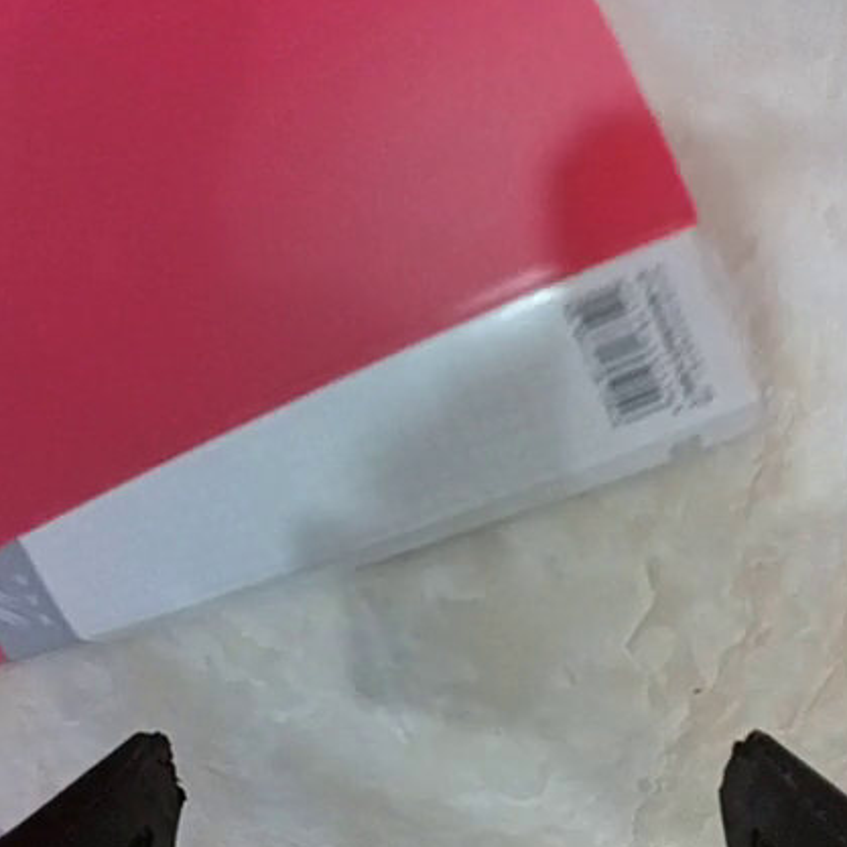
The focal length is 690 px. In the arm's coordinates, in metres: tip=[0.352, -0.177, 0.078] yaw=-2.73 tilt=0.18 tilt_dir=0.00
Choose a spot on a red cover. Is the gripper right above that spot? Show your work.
Red cover: at (131, 196)
Where the gripper would land: (504, 532)
Gap right in the picture ≈ -0.083 m
Gap up in the picture ≈ 0.081 m
Picture right, in the arm's axes = (cos(yaw), sin(yaw)) = (cos(-2.73), sin(-2.73)) = (-0.916, -0.400)
Picture up, in the arm's axes = (-sin(yaw), cos(yaw)) = (0.400, -0.916)
Move = gap right · picture right + gap up · picture up = -0.083 · (-0.916, -0.400) + 0.081 · (0.400, -0.916) = (0.108, -0.041) m
Goal = tip + move = (0.352, -0.177) + (0.108, -0.041) = (0.460, -0.218) m
Distance to move = √(0.108² + (-0.041)²) = 0.116 m
Lined up (within 0.02 m)? 0.116 ≥ 0.02, so no
